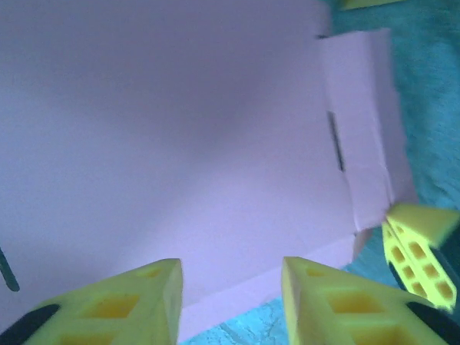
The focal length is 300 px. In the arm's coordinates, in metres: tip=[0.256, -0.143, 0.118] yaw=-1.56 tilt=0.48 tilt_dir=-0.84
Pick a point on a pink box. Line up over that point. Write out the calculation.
Pink box: at (169, 129)
Spot straight below the gripper: (168, 194)
Offset right in the picture ~ 0.002 m
Offset up in the picture ~ 0.042 m
Picture right, in the arm's axes = (cos(yaw), sin(yaw)) = (cos(-1.56), sin(-1.56)) = (0.011, -1.000)
Picture up, in the arm's axes = (-sin(yaw), cos(yaw)) = (1.000, 0.011)
Move = offset right * picture right + offset up * picture up = 0.002 * (0.011, -1.000) + 0.042 * (1.000, 0.011) = (0.042, -0.002) m
Target = tip + move = (0.256, -0.143) + (0.042, -0.002) = (0.298, -0.145) m
Distance to move = sqrt(0.042**2 + (-0.002)**2) = 0.042 m
Lined up to begin with (within 0.02 m)? 0.042 >= 0.02, so no
